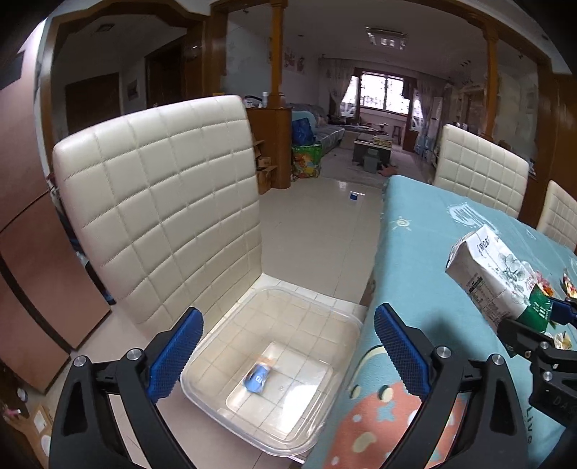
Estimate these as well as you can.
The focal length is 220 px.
Can you tell how far the surface at column 150, row 207 is from the camera?
A: 14.0 centimeters
B: 29.1 centimeters
C: 60.5 centimeters
D: 6.7 centimeters
=> B
Please report the distance between the lens and the surface at column 474, row 260.
A: 11.6 centimeters
B: 8.0 centimeters
=> A
Which has the larger distance to the camera, the surface at column 256, row 328 or the surface at column 181, row 302?
A: the surface at column 256, row 328
B: the surface at column 181, row 302
=> A
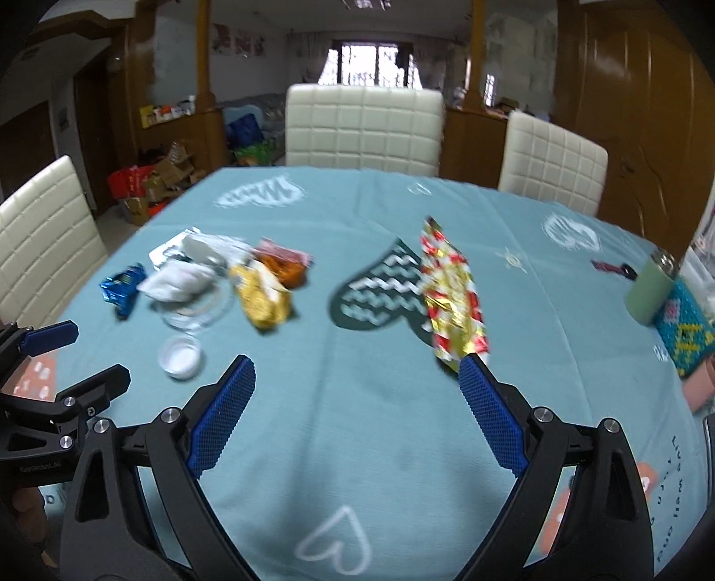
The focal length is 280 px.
Can you tell how far the surface at column 500, row 91 is from the camera?
A: 251.1 centimeters
B: 168.6 centimeters
C: 373.8 centimeters
=> B
Please report the distance between the lens and the surface at column 250, row 375.
A: 47.8 centimeters
B: 10.3 centimeters
C: 22.2 centimeters
D: 102.9 centimeters
=> B
Which has the larger distance to the camera, the surface at column 472, row 115 or the surface at column 219, row 129?
A: the surface at column 219, row 129
B: the surface at column 472, row 115
=> A
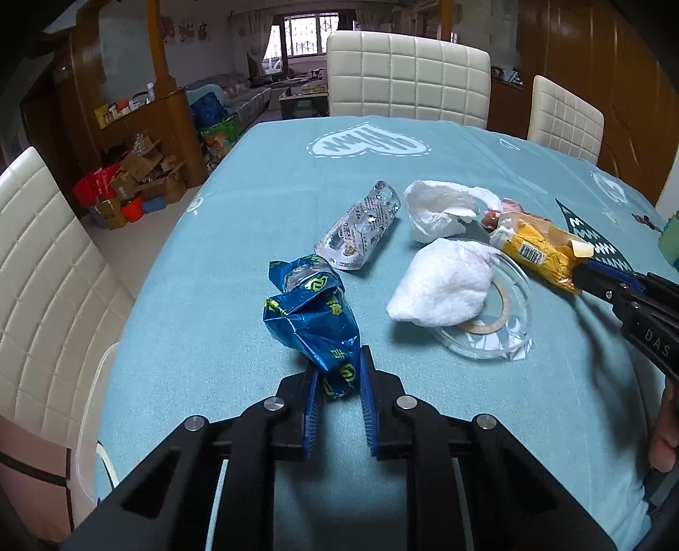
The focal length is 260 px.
Can you tell how far the surface at column 203, row 393 is from the camera?
A: 23.4 centimeters
B: 11.9 centimeters
=> B
Please report the distance between the lens and the surface at column 326, row 446.
A: 10.4 centimeters
B: 1.3 centimeters
C: 2.6 centimeters
D: 5.2 centimeters
=> A
Which has the larger distance to the camera, the surface at column 241, row 494 or the surface at column 273, row 436?
A: the surface at column 273, row 436
B: the surface at column 241, row 494
=> A
